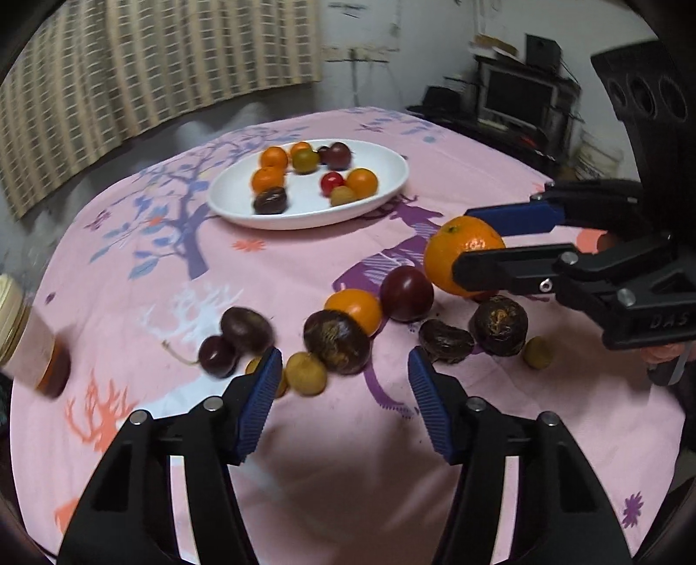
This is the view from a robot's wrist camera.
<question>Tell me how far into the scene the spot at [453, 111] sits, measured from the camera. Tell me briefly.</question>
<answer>1.004 m from the camera.</answer>
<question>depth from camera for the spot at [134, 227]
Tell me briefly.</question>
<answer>Its depth is about 0.306 m.</answer>
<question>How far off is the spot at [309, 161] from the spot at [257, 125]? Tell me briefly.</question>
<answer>About 0.371 m.</answer>
